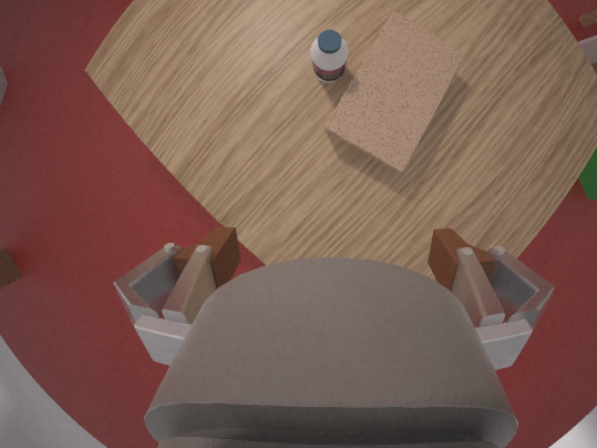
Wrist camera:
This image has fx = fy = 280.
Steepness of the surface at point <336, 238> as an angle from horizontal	0°
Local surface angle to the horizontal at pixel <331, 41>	0°
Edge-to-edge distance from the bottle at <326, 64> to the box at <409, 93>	0.020 m
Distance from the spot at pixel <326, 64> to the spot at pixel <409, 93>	0.132 m
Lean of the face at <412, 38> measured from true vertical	90°
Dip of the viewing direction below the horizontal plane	73°
